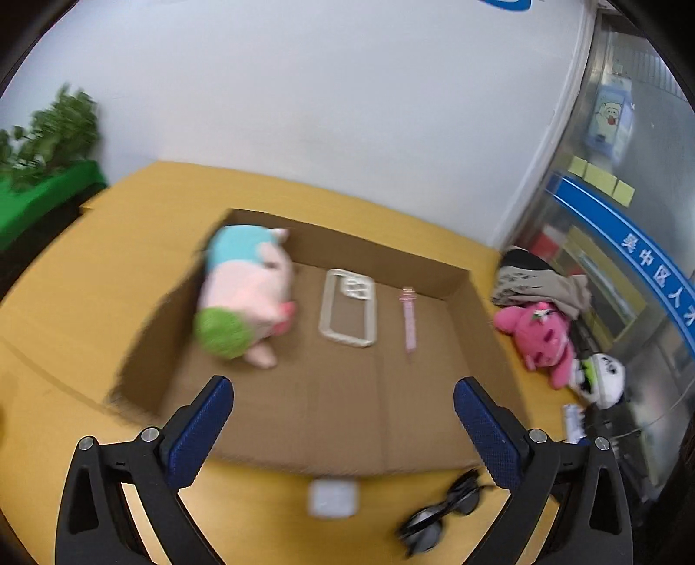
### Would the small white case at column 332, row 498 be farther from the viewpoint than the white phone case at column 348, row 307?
nope

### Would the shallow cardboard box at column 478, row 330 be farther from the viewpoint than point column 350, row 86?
nope

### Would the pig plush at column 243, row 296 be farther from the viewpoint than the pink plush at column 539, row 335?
nope

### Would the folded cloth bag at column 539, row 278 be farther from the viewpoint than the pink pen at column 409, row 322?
yep

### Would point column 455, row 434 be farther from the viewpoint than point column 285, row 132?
nope

